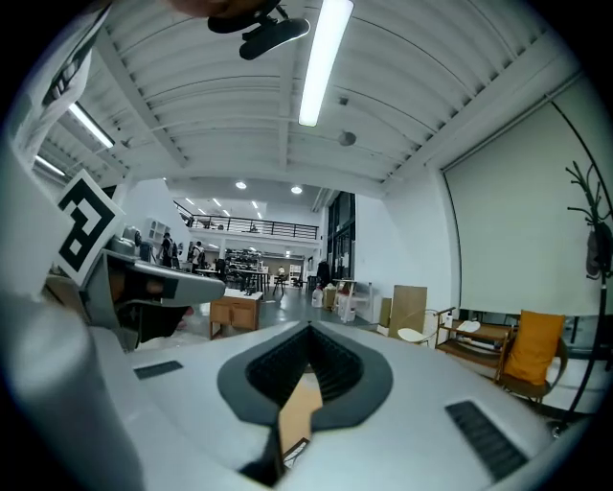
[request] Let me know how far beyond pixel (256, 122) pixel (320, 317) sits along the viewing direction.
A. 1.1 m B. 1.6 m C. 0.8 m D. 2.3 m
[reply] A
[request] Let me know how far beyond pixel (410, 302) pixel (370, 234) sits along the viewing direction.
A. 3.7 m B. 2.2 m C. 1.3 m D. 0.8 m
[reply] C
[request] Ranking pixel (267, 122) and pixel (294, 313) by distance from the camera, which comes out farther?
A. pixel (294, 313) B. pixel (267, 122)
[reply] A
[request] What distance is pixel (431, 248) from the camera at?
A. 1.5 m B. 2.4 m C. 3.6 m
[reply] A
